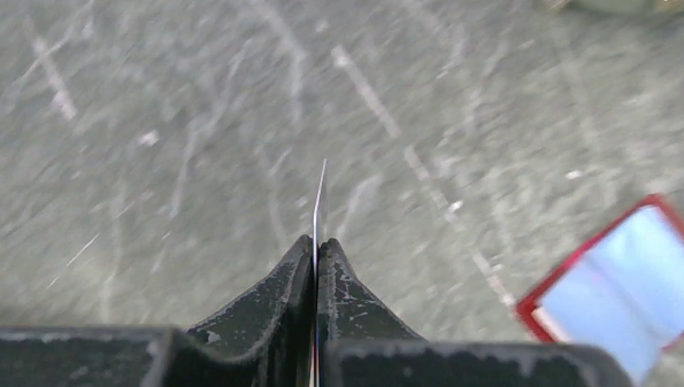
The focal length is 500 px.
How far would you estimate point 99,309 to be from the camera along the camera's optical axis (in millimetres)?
368

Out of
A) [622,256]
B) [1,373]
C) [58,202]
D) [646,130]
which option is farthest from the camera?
[646,130]

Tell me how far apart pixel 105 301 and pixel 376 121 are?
259 millimetres

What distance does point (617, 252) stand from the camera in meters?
0.42

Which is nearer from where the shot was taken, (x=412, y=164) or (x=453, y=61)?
(x=412, y=164)

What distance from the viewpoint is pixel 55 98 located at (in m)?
0.41

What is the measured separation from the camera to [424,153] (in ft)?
1.40

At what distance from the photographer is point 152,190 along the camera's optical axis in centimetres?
39.4

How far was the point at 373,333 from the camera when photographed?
8.0cm

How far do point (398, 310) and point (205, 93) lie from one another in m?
0.24

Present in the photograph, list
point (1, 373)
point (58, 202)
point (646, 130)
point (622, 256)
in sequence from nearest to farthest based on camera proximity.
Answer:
point (1, 373)
point (58, 202)
point (622, 256)
point (646, 130)

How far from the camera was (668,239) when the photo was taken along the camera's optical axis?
426mm

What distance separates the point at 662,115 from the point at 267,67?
367 millimetres

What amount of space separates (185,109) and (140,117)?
37 millimetres

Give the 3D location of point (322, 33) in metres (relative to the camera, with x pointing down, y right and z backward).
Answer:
(-0.144, -0.018, -0.446)

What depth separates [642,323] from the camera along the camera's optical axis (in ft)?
1.33

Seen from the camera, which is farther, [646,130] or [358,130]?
[646,130]

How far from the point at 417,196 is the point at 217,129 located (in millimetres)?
176

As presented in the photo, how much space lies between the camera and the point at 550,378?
0.108 feet

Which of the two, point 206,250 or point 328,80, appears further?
point 328,80

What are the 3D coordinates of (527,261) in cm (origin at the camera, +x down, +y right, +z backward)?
(5.6, 15.3, -41.0)

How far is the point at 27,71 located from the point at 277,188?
0.766 feet

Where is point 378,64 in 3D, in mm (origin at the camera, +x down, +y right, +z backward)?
(-115, 33, -443)
